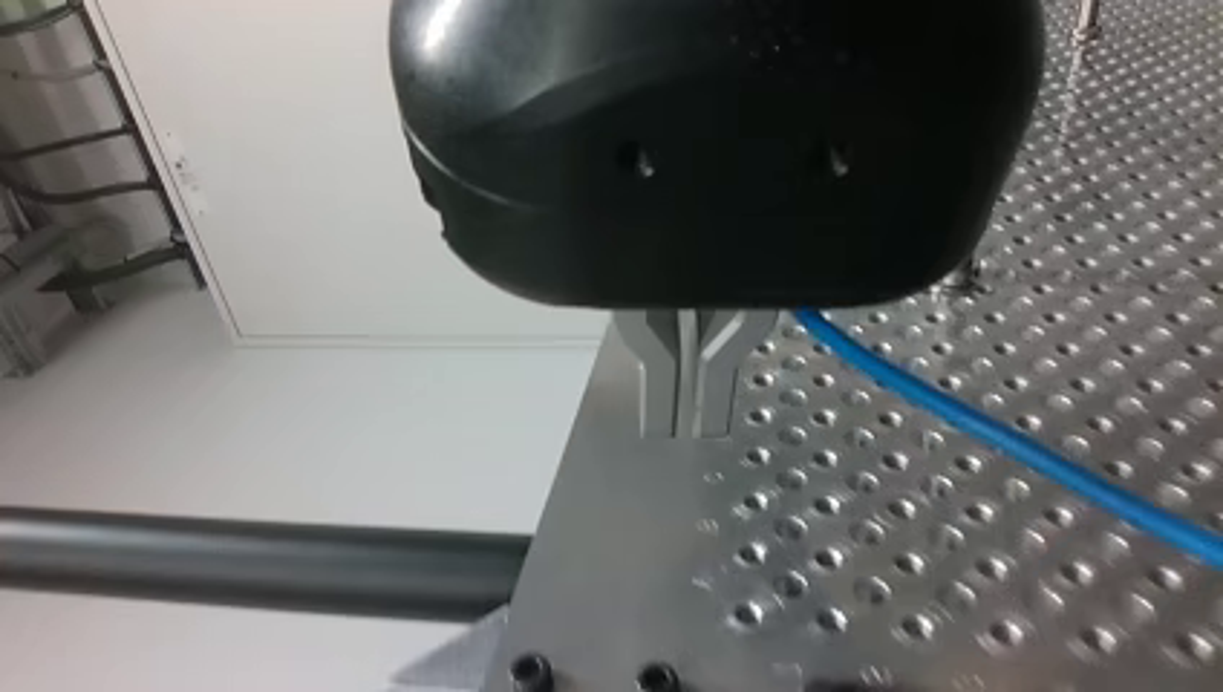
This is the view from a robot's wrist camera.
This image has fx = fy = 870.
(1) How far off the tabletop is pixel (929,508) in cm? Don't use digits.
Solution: Zero centimetres.
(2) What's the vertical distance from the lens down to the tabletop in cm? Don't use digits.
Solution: Eighteen centimetres.
